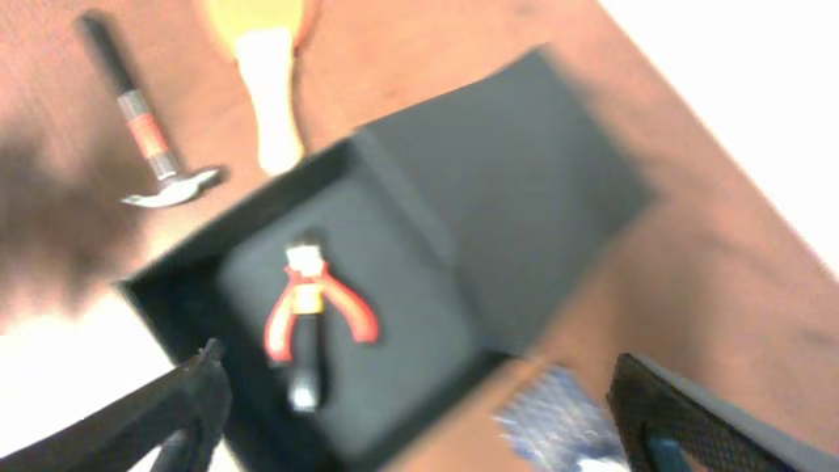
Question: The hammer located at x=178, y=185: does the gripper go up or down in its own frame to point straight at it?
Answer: down

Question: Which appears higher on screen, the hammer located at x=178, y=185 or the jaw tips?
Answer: the hammer located at x=178, y=185

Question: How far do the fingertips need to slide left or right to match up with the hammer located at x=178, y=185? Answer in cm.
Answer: left 19.8 cm

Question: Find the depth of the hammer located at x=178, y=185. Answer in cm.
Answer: 35.0 cm

